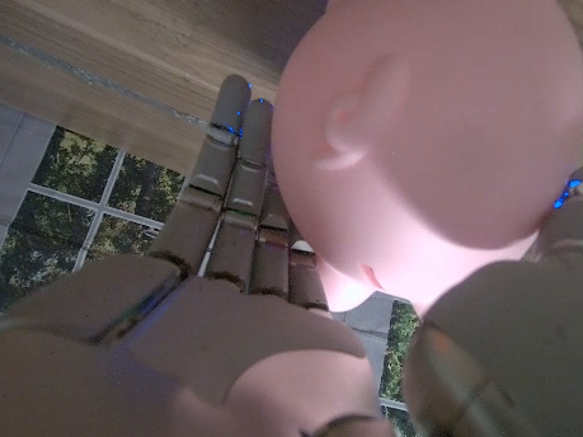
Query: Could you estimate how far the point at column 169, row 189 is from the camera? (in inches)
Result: 22.7 inches.
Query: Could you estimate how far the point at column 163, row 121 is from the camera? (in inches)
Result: 9.7 inches.
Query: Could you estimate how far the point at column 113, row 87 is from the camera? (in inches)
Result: 9.0 inches.
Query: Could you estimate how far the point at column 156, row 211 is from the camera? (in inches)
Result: 22.2 inches.
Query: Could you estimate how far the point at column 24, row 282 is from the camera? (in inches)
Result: 19.8 inches.
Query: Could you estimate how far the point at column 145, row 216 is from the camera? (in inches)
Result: 22.0 inches.
